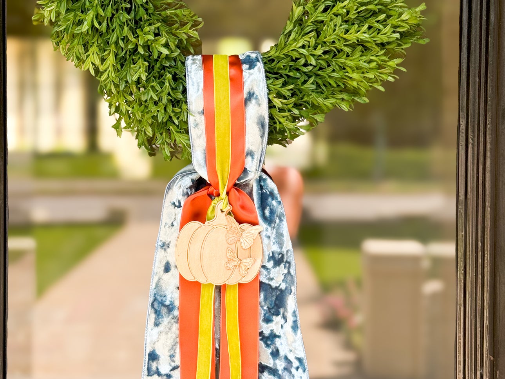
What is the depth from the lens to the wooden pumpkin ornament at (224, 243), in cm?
70.9
